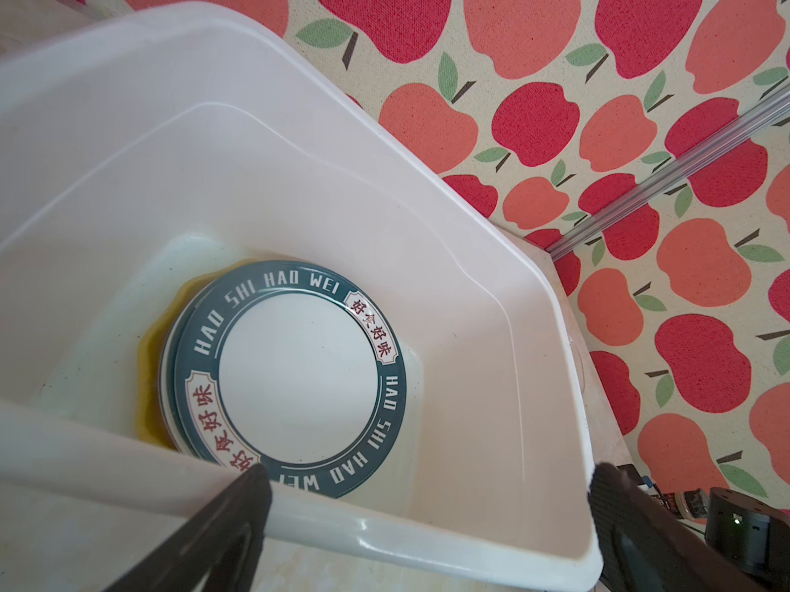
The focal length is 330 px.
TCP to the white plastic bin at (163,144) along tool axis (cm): 14.4
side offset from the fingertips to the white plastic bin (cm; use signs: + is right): -15.5
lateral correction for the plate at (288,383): left
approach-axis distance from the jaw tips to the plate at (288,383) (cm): 13.8
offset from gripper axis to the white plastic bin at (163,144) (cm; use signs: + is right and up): -15.5, 7.2
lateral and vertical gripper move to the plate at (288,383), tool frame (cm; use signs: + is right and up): -11.2, -9.0
